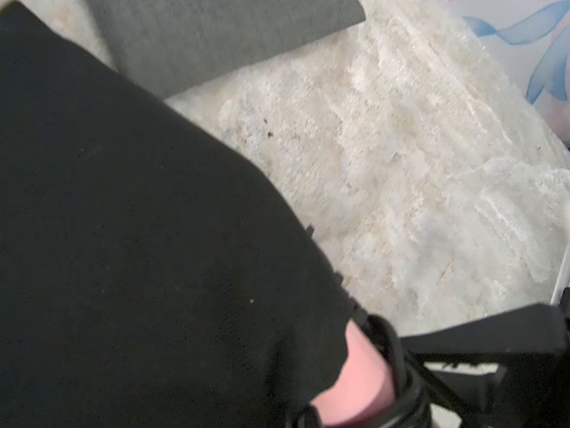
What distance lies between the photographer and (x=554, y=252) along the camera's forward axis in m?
0.381

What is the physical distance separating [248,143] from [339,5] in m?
0.141

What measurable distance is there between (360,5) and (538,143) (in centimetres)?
26.0

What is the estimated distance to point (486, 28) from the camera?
449 mm

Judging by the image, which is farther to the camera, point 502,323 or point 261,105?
point 261,105

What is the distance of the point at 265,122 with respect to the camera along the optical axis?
10.73 inches

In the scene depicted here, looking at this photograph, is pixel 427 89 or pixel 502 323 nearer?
pixel 502 323

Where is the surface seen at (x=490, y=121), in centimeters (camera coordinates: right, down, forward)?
(21.7, -9.1, 37.8)

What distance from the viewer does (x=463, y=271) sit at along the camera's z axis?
0.324 meters

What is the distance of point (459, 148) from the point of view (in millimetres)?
353

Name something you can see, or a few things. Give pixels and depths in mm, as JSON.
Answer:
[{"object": "pink barrel", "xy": [361, 380], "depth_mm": 115}]

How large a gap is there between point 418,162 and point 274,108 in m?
0.142

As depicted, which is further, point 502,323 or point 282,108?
point 282,108

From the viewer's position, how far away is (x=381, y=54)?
1.094 feet

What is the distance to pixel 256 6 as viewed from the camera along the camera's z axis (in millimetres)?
268

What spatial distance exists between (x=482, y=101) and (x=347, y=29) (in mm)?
168

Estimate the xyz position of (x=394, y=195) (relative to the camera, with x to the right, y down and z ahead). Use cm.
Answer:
(9.4, -1.4, 30.9)

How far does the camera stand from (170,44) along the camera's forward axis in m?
0.236
